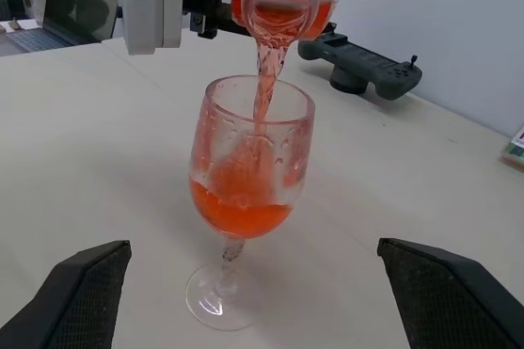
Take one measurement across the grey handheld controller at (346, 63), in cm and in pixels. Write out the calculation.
Actual size ≈ 20.7 cm
Edges: (299, 50), (416, 84)
Size in the image = √((416 - 299)² + (84 - 50)²) = 122 px
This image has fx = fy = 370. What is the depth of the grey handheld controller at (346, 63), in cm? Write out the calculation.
Depth = focal length × actual size / size in the image = 370 × 20.7 / 122 = 62.8 cm
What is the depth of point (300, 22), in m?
0.212
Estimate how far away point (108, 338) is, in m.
0.084
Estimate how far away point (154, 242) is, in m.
0.340
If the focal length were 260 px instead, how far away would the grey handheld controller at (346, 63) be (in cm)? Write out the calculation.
Depth = focal length × actual size / size in the image = 260 × 20.7 / 122 = 44.1 cm
